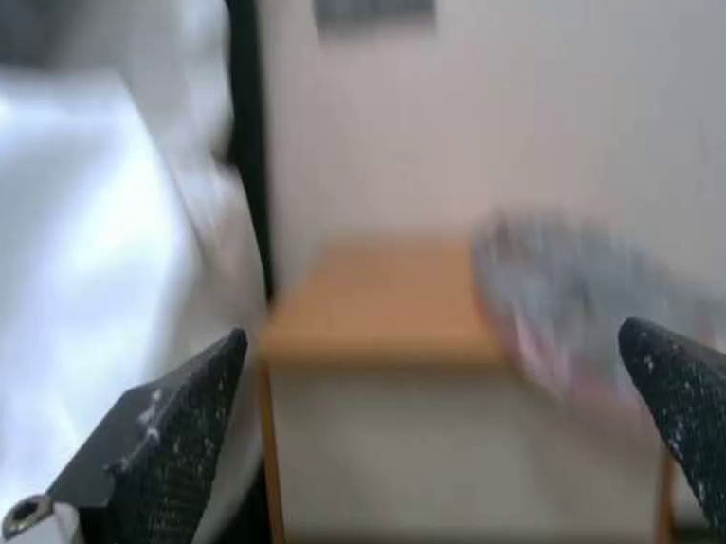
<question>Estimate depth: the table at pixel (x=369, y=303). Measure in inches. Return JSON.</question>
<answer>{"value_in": 19.7}</answer>
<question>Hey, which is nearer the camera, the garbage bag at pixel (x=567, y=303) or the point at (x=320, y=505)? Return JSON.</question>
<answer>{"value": "garbage bag at pixel (x=567, y=303)"}</answer>
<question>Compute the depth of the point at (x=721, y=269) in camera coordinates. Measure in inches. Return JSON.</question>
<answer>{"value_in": 27.2}</answer>
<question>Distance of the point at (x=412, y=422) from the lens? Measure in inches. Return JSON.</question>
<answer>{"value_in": 17.4}</answer>
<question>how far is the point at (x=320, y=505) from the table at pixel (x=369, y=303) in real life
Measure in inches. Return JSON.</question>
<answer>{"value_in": 6.5}</answer>
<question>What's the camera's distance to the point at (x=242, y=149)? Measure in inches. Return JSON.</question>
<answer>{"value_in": 26.7}</answer>
